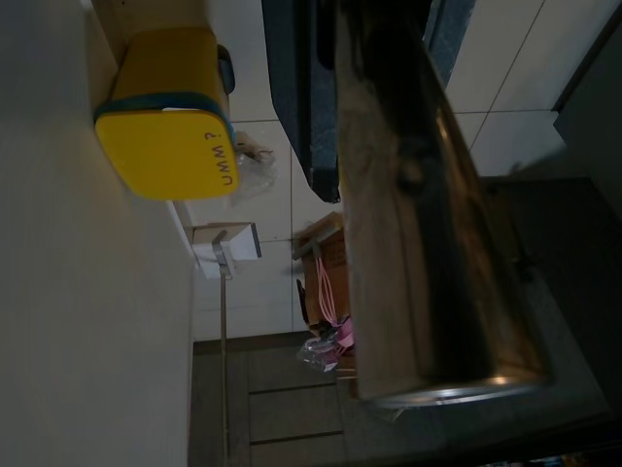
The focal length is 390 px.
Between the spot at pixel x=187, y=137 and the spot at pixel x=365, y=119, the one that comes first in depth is the spot at pixel x=365, y=119.
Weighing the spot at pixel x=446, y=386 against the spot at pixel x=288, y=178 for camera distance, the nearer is the spot at pixel x=446, y=386.
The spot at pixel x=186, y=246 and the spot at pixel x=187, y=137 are 57 centimetres apart.
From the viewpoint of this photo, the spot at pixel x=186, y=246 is 116 centimetres away.
